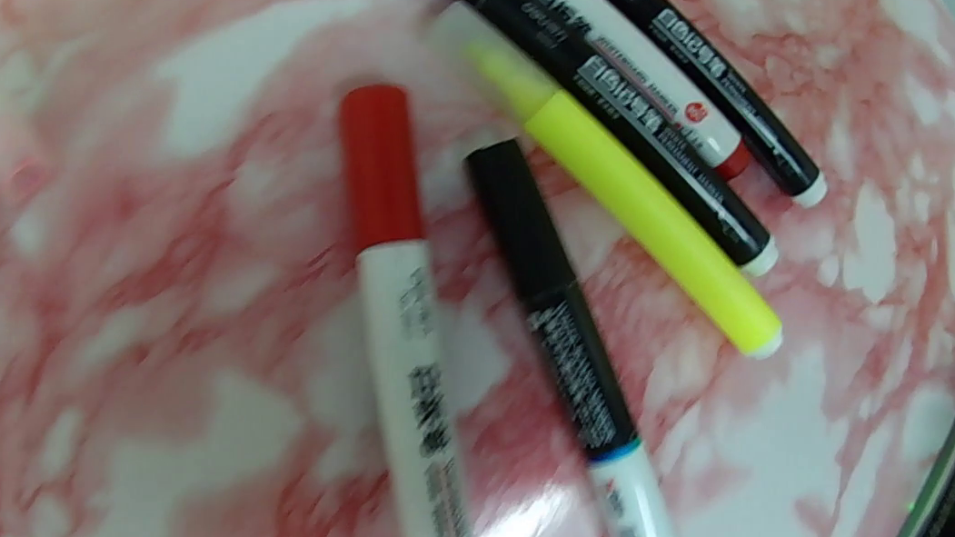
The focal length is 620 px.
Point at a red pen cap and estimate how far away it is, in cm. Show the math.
Position in the image: (377, 164)
Edges: (342, 172), (415, 162)
Span in pixels = √((415 − 342)² + (172 − 162)²) = 74 px
Physical span ≈ 1.7 cm
Depth = focal length × physical span ÷ span in pixels = 620 × 1.7 ÷ 74 = 14.2 cm
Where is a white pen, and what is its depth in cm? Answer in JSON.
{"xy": [415, 419], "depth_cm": 13.0}
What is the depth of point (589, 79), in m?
0.15
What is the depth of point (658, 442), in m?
0.17
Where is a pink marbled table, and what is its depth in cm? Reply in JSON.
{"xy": [184, 445], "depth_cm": 12.8}
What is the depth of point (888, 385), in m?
0.20
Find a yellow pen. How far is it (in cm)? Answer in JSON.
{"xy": [638, 211], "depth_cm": 15.6}
